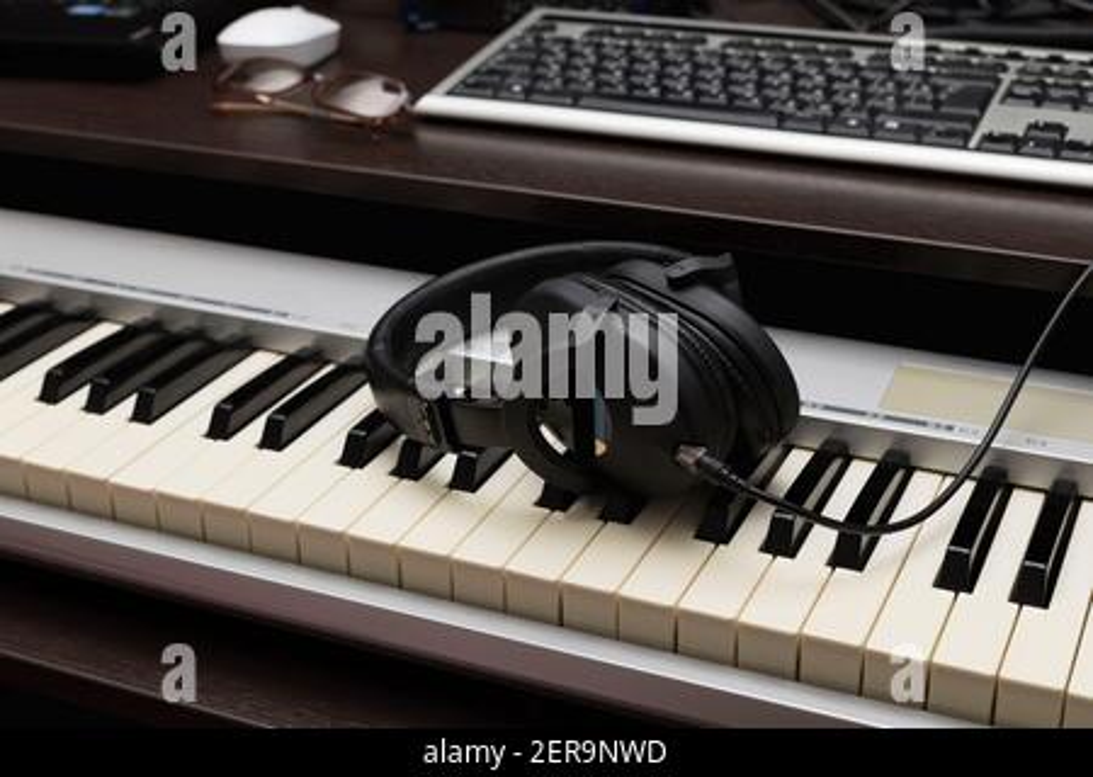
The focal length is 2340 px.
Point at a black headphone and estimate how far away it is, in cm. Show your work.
Position in the image: (581, 282)
Opposite edges: (367, 355), (790, 375)
Apparent size = sqrt((790 - 367)**2 + (375 - 355)**2) = 423 px
Physical size ~ 17.4 cm
Distance = focal length * physical size / apparent size = 2340 * 17.4 / 423 = 96.3 cm
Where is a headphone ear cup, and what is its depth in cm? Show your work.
Position in the image: (618, 413)
Opposite edges: (542, 282), (676, 491)
Apparent size = sqrt((676 - 542)**2 + (491 - 282)**2) = 248 px
Physical size ~ 10.0 cm
Distance = focal length * physical size / apparent size = 2340 * 10.0 / 248 = 94.4 cm
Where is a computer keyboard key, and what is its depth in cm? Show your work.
Position in the image: (683, 112)
Opposite edges: (579, 103), (776, 120)
Apparent size = sqrt((776 - 579)**2 + (120 - 103)**2) = 198 px
Physical size ~ 9.6 cm
Distance = focal length * physical size / apparent size = 2340 * 9.6 / 198 = 113.5 cm
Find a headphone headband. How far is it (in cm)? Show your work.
Position in the image: (457, 299)
Opposite edges: (377, 396), (661, 246)
Apparent size = sqrt((661 - 377)**2 + (396 - 246)**2) = 321 px
Physical size ~ 14.2 cm
Distance = focal length * physical size / apparent size = 2340 * 14.2 / 321 = 103.5 cm
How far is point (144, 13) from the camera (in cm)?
127.7
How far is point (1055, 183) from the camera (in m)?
1.069
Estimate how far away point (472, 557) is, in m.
0.950
